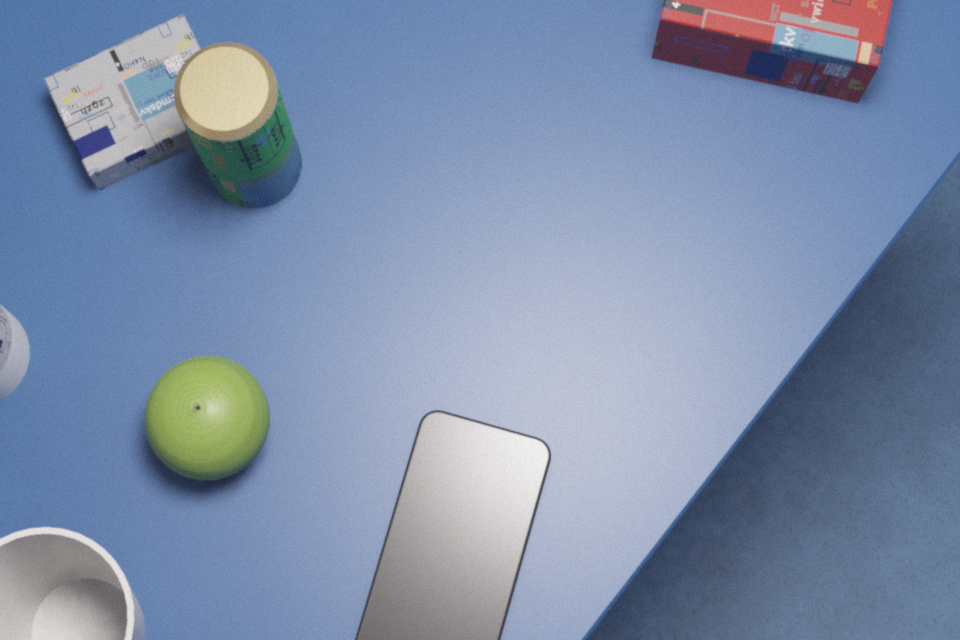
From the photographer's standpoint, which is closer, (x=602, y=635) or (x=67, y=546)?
(x=67, y=546)

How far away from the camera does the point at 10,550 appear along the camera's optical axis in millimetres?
956

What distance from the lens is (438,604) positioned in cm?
103.1

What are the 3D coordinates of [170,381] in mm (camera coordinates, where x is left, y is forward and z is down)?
(165, 1011, 33)

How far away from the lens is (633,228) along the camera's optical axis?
108.5cm

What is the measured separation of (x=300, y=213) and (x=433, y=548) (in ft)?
0.68

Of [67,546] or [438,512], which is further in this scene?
[438,512]

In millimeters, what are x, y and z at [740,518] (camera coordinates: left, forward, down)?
(-246, 1785, 187)

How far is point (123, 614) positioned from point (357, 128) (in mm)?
306

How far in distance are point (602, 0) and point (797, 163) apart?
0.15m

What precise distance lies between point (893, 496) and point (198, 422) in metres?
0.96

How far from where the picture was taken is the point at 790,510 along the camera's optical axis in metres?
1.79

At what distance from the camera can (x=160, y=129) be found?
42.05 inches

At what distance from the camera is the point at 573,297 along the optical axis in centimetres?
107.6

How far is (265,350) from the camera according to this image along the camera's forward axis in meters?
1.07

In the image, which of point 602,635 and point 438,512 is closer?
point 438,512

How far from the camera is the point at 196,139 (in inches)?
38.55
